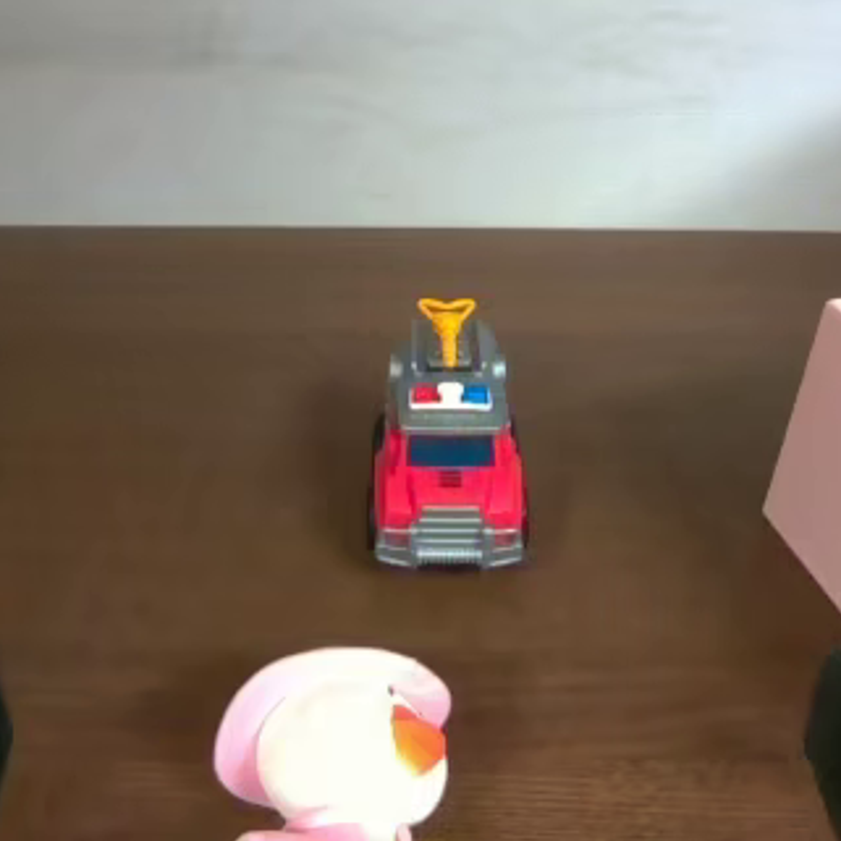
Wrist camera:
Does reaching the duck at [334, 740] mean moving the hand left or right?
left

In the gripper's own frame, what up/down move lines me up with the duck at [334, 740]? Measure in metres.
down by 0.111 metres

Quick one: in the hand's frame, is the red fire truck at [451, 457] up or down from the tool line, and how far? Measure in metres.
down by 0.090 metres

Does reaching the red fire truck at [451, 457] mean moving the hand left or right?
right

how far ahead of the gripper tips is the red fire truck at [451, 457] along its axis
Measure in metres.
0.207 metres

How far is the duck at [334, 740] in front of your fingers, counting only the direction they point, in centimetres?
9.3 centimetres

